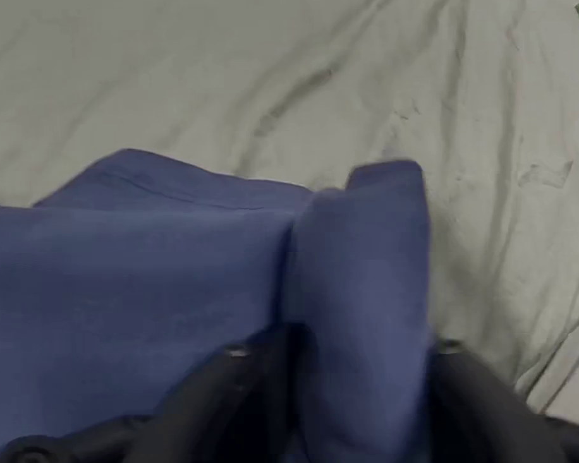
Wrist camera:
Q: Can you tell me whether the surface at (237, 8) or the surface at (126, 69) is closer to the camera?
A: the surface at (126, 69)
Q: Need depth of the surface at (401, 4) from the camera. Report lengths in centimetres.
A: roughly 24 cm
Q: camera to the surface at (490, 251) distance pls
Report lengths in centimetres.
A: roughly 20 cm
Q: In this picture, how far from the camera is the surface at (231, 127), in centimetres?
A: roughly 18 cm
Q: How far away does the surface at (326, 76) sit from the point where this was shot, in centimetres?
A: roughly 20 cm
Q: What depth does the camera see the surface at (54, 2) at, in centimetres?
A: roughly 16 cm
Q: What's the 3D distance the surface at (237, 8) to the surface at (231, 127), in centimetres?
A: roughly 9 cm
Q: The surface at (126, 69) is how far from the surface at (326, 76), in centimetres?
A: roughly 12 cm
